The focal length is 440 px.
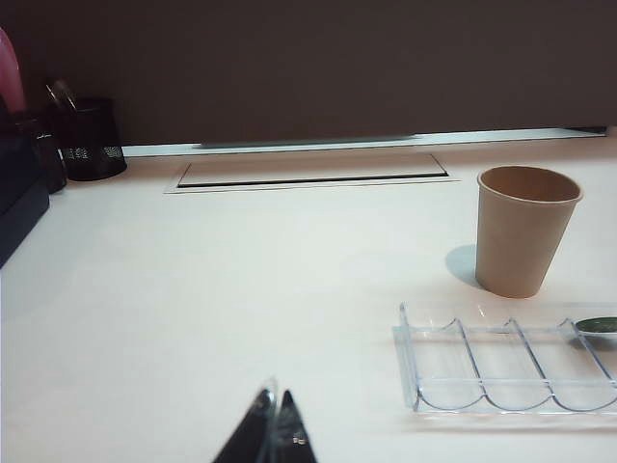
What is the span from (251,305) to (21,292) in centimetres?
20.9

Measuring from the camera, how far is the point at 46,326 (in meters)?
0.352

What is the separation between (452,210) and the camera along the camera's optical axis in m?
0.509

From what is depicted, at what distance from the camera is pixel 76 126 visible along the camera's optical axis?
0.587 meters

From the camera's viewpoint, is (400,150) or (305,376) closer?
(305,376)

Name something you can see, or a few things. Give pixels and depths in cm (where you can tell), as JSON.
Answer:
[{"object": "cup", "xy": [526, 232], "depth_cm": 33.5}, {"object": "flat cable hatch", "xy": [313, 171]}, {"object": "tray", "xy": [433, 372], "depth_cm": 29.6}, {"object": "black mesh pen holder", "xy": [88, 141]}, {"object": "green chip", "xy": [598, 325], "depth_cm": 31.3}]

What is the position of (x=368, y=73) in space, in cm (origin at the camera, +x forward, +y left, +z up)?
(64.7, -7.7, 23.4)

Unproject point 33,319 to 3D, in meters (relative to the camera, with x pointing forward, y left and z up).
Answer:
(0.359, 0.232, -0.071)

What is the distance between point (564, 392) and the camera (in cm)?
28.0

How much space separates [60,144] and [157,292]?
34.3 centimetres

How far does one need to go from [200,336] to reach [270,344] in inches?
2.21

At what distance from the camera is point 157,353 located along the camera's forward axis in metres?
0.321

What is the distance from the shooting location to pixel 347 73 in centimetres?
64.5

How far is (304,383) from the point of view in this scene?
0.959 feet

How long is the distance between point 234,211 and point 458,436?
35.4cm

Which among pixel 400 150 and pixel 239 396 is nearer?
pixel 239 396

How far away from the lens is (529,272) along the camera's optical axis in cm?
35.3

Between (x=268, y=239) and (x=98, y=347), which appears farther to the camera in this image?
(x=268, y=239)
